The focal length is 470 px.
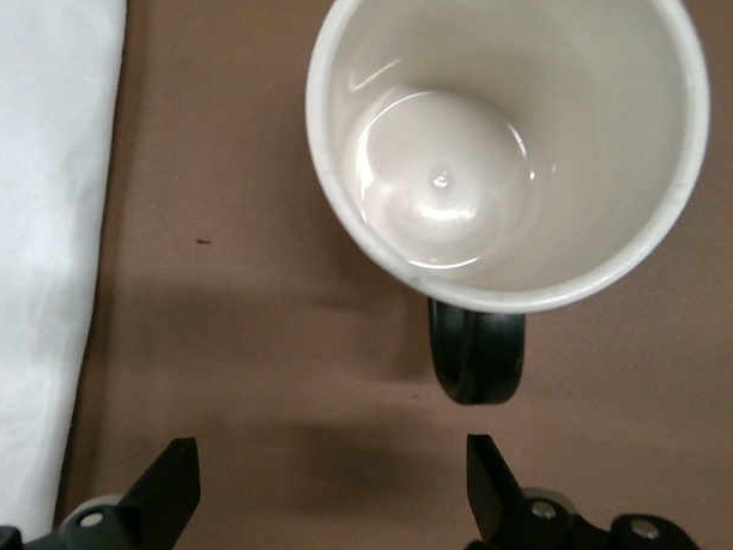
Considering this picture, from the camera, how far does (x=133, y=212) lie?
19.4 cm

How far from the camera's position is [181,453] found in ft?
0.448

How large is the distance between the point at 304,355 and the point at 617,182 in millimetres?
129

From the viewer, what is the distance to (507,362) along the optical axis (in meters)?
0.124

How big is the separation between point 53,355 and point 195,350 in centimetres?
5.8

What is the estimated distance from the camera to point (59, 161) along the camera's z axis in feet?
0.622

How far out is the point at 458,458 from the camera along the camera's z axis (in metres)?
0.191

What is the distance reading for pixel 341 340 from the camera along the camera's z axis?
0.192 metres

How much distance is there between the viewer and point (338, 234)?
19.5 cm

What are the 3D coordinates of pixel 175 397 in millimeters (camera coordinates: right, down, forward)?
(-80, 51, 192)

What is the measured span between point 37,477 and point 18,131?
143 millimetres

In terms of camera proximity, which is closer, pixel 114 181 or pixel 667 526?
pixel 667 526

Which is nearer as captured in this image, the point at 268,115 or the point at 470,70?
the point at 470,70

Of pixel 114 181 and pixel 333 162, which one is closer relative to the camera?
pixel 333 162

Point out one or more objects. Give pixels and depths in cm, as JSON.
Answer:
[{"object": "mug", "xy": [503, 145], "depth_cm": 18.5}]

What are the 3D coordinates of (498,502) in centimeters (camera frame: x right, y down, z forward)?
(3.3, 5.6, 11.3)

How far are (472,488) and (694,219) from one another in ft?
0.482

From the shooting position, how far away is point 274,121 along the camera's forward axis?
0.195 meters
